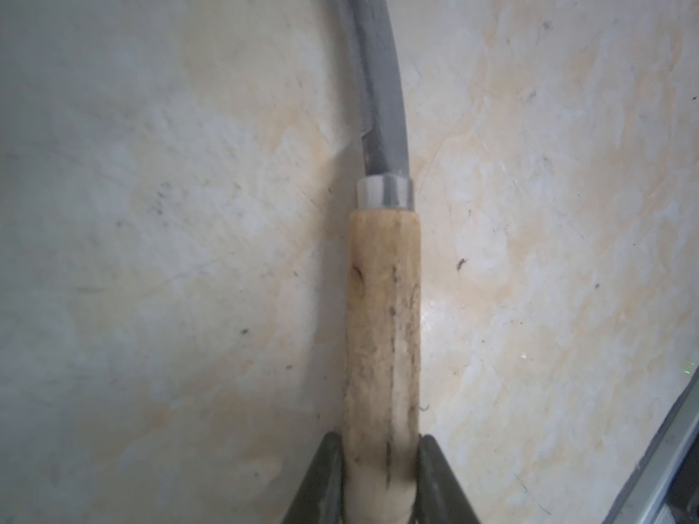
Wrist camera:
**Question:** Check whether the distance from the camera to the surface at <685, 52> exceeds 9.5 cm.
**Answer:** Yes.

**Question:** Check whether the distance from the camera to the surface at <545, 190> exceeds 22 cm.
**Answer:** No.

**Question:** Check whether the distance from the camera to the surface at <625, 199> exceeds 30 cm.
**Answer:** No.

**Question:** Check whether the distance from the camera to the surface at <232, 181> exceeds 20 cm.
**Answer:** No.

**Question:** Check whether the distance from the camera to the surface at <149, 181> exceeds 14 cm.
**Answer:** No.

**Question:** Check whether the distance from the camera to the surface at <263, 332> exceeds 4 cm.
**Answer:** Yes.

